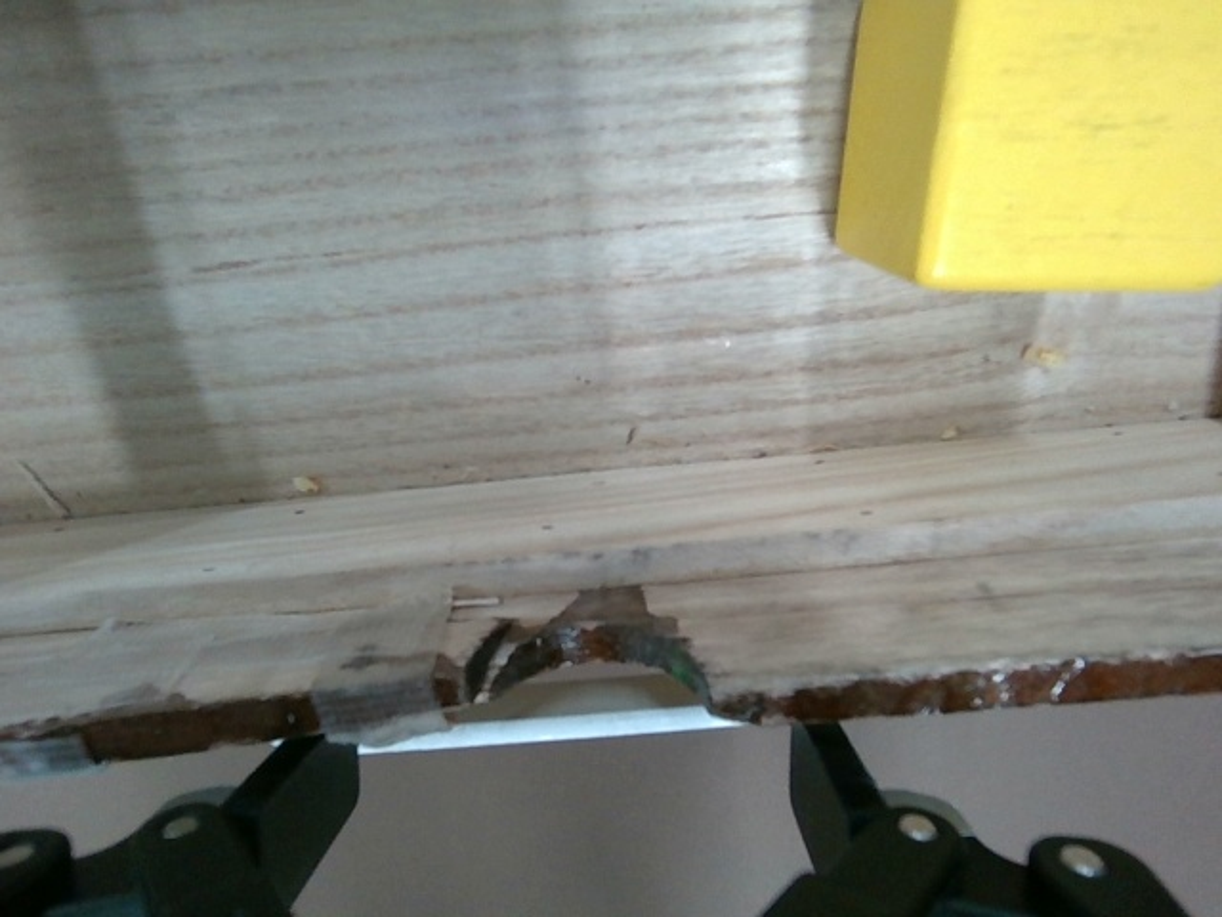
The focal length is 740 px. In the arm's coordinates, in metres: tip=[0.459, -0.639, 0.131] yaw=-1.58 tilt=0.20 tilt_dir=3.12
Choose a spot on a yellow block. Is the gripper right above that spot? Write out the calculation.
Yellow block: at (1033, 148)
Going straight down, the gripper lands at: (571, 740)
Offset right in the image ≈ 0.073 m
Offset up in the image ≈ 0.119 m
Image right, in the arm's axes = (cos(yaw), sin(yaw)) = (cos(-1.58), sin(-1.58)) = (-0.009, -1.000)
Image up, in the arm's axes = (-sin(yaw), cos(yaw)) = (1.000, -0.009)
Move = offset right × image right + offset up × image up = 0.073 × (-0.009, -1.000) + 0.119 × (1.000, -0.009) = (0.118, -0.074) m
Target = tip + move = (0.459, -0.639) + (0.118, -0.074) = (0.577, -0.713) m
Length of the move = √(0.118² + (-0.074)²) = 0.139 m
Lined up (within 0.02 m)? 0.139 ≥ 0.02, so no
